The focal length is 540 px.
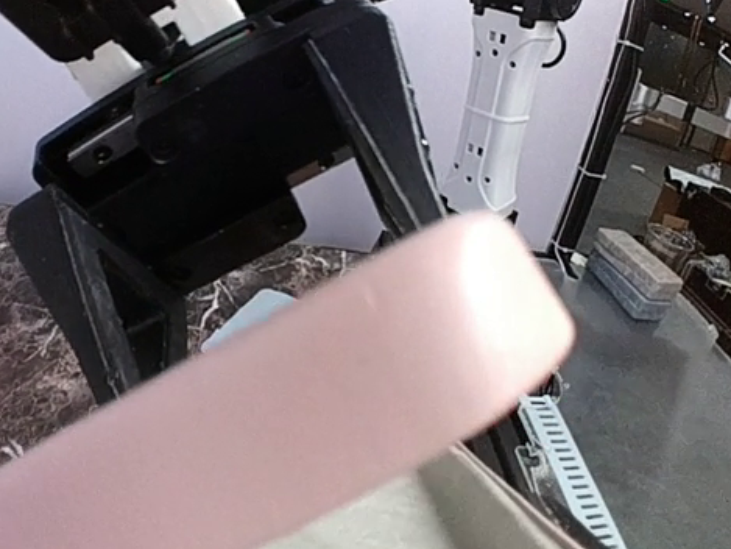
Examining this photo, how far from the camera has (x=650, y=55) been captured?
666 mm

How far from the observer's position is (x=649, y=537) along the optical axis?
372mm

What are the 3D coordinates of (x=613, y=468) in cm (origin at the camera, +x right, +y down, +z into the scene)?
(23.1, 18.0, 44.0)

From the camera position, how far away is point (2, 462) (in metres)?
0.31

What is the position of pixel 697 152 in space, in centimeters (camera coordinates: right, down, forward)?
(343.5, -120.3, 469.2)

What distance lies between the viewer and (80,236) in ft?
0.40

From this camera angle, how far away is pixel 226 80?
4.84 inches

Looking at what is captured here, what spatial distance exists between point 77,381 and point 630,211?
374.2 centimetres

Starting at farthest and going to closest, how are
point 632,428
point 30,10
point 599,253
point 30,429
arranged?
point 599,253 → point 632,428 → point 30,429 → point 30,10

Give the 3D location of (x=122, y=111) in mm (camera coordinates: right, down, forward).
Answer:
(-68, -46, 135)

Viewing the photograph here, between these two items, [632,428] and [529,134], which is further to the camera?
[529,134]

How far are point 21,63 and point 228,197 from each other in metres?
0.67

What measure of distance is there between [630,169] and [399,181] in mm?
4956

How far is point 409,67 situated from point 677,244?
2.58 m

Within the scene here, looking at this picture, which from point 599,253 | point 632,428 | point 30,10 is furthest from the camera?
point 599,253

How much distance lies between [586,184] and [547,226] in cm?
9.2

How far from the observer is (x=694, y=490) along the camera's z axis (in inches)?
16.76

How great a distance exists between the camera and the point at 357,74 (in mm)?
115

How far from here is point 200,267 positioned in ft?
0.55

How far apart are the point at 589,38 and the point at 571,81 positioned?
0.230 feet

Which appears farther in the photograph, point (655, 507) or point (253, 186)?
point (655, 507)

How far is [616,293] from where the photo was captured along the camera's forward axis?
0.74 meters

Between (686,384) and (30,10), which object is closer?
(30,10)
